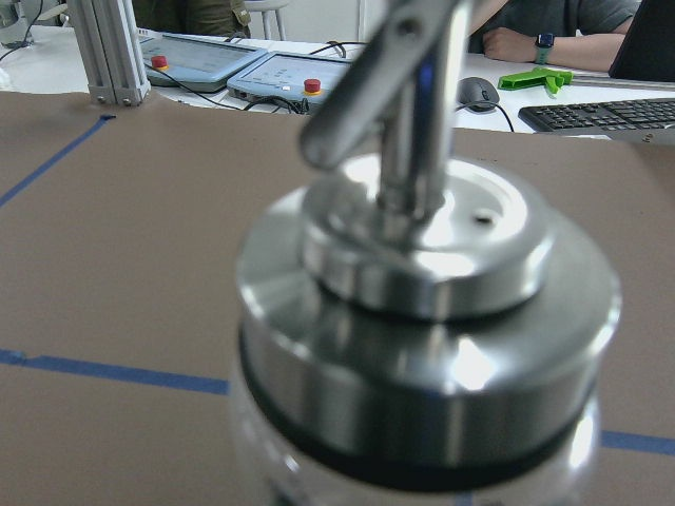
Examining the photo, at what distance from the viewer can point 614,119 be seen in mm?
826

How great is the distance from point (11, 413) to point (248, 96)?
70.8 cm

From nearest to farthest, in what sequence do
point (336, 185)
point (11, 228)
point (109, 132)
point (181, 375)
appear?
point (336, 185) → point (181, 375) → point (11, 228) → point (109, 132)

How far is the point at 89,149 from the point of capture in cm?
51.6

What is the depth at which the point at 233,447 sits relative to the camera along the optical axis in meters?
0.256

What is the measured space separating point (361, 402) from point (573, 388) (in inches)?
2.16

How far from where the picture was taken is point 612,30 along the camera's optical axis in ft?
3.500

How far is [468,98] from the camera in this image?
2.929ft

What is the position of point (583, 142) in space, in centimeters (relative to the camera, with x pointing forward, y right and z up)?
(55.8, 28.1, 12.4)

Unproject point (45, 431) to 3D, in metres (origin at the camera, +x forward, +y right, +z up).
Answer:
(0.259, -0.156, -0.096)

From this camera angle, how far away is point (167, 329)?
31.9 centimetres

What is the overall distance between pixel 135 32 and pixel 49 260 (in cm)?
32.2

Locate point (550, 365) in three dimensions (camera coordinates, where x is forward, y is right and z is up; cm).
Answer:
(11.7, 5.1, -2.7)

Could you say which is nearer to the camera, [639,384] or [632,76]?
[639,384]

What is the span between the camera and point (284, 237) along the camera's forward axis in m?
0.144

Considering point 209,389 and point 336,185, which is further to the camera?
point 209,389

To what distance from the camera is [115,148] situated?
0.520 metres

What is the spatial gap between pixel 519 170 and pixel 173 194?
0.345 m

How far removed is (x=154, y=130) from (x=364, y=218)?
1.635 feet

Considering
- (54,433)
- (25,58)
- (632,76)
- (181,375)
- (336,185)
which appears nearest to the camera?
(336,185)

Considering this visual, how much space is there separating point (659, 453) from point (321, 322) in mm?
241

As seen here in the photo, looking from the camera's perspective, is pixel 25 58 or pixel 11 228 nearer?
pixel 11 228

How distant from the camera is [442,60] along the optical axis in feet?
0.361
